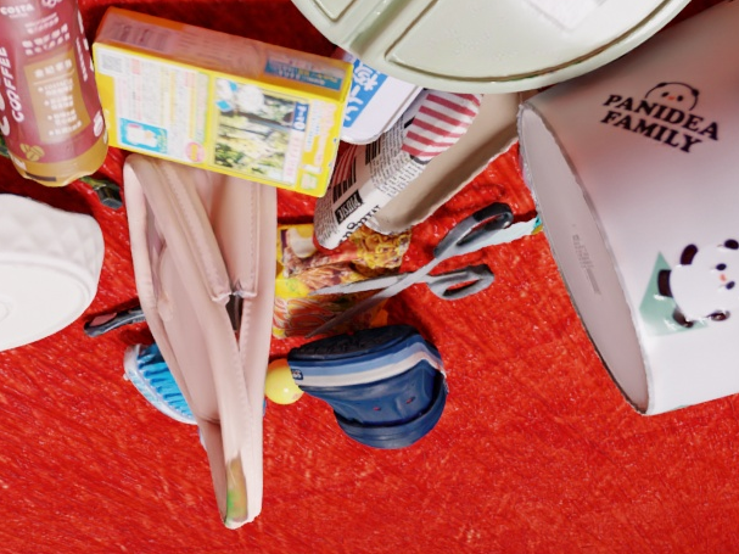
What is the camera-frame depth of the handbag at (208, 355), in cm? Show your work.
Edge pixels: (227, 175), (227, 525)
True size across the line of sight ≈ 22.5 cm
Size in the image = 525 − 175 = 350 px
Focal length ≈ 1120 px
Distance from the camera = focal length × true size ÷ size in the image = 1120 × 22.5 ÷ 350 = 72.0 cm
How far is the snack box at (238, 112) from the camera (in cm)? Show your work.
Edge pixels: (94, 68), (341, 126)
True size across the line of sight ≈ 14.3 cm
Size in the image = √((341 − 94)² + (126 − 68)²) = 254 px
Distance from the camera = focal length × true size ÷ size in the image = 1120 × 14.3 ÷ 254 = 63.1 cm
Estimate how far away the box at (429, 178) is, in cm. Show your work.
Edge pixels: (315, 241), (519, 96)
True size across the line of sight ≈ 15.5 cm
Size in the image = √((519 − 315)² + (241 − 96)²) = 250 px
Distance from the camera = focal length × true size ÷ size in the image = 1120 × 15.5 ÷ 250 = 69.4 cm
